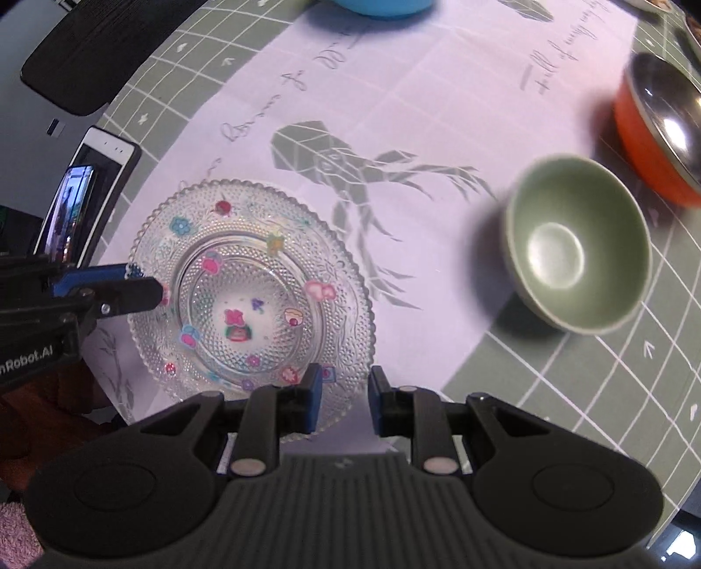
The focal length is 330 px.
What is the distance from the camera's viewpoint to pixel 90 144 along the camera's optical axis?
0.27 metres

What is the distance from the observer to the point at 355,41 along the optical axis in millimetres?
229

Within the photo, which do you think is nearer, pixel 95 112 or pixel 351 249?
pixel 351 249

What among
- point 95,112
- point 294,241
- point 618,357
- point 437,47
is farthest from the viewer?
point 95,112

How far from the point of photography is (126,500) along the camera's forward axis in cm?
4.0

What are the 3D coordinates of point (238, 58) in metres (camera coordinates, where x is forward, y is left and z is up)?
(0.250, 0.106, 0.234)

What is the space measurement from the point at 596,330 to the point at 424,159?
15.6 centimetres

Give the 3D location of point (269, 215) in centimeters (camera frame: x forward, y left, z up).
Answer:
(13.9, 3.4, 3.5)

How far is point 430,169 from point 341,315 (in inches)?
4.98

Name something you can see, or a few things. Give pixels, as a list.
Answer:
- orange bowl [657, 131]

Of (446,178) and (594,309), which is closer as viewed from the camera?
(594,309)

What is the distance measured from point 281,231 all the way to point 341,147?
0.377 ft

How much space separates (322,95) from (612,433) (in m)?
0.35

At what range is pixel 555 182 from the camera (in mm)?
157

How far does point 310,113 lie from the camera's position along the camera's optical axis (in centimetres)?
22.8

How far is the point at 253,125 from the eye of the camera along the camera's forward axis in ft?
0.78

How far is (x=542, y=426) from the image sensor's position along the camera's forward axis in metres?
0.07

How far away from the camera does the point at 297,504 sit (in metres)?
0.05
